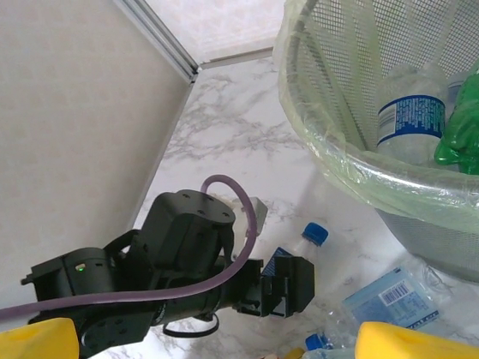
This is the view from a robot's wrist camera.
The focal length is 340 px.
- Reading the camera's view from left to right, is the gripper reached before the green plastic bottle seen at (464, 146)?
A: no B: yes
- B
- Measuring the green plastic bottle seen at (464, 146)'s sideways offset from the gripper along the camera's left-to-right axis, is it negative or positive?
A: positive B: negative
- A
